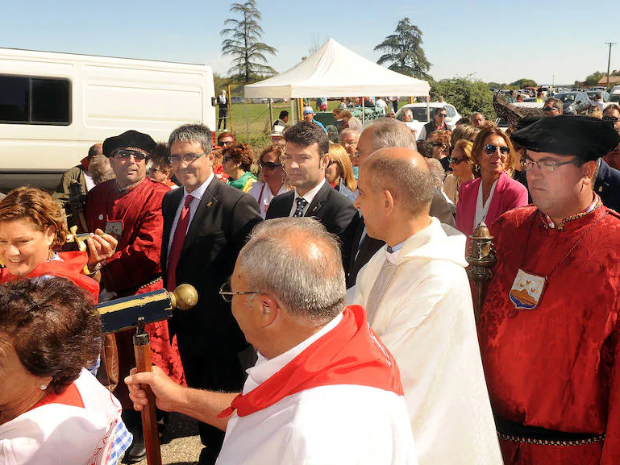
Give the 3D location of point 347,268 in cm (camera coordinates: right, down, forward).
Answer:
(24, 23, 380)

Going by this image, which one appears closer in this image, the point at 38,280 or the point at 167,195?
the point at 38,280

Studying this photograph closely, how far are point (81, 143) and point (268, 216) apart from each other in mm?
8370

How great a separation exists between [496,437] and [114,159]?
3327 millimetres

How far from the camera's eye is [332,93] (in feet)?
47.7

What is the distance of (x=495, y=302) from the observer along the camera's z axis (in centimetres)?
251

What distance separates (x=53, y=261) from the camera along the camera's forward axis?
9.07 feet

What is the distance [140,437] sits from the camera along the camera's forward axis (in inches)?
166

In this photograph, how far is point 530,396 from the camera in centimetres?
235

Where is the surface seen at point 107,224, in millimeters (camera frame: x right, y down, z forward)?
(-1418, -57, 4298)

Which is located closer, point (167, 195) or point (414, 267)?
point (414, 267)

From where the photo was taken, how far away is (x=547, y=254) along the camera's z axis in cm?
240

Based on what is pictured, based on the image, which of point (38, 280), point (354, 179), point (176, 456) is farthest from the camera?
point (354, 179)

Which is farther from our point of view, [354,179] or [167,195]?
[354,179]

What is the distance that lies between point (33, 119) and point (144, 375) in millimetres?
11052

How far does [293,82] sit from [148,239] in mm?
11285

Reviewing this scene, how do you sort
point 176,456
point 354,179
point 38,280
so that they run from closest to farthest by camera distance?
point 38,280
point 176,456
point 354,179

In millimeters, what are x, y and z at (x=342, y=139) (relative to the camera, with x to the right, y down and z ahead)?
(392, -1126, 7430)

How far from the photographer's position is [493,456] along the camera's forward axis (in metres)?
2.06

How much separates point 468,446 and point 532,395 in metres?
0.48

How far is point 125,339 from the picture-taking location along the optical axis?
408 centimetres

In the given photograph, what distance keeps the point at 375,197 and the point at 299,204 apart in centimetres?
171

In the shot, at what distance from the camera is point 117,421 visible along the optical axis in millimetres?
1979
